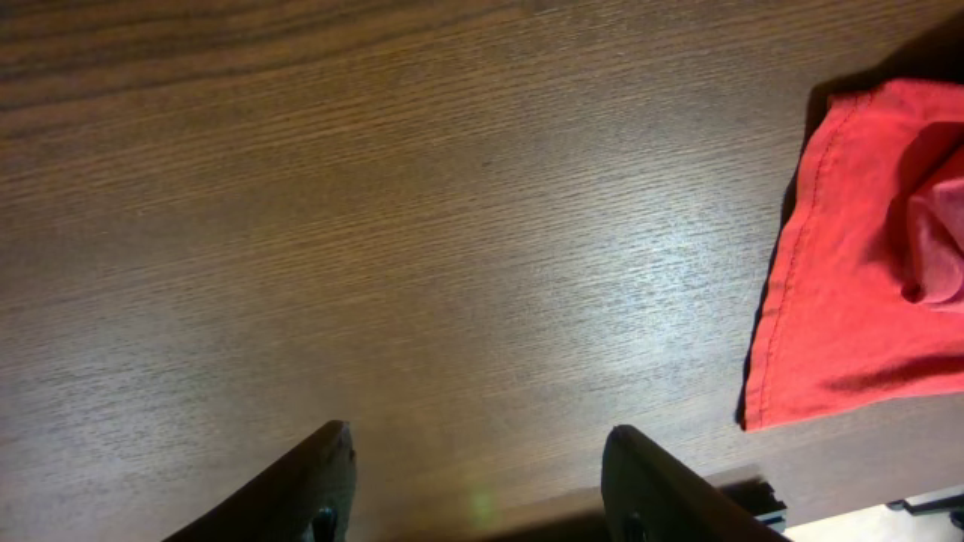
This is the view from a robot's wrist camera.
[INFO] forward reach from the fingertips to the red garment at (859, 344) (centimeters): 17
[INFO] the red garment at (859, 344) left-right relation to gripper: right
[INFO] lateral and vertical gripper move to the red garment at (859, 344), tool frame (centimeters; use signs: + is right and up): 22, -8
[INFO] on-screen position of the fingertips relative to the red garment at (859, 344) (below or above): below
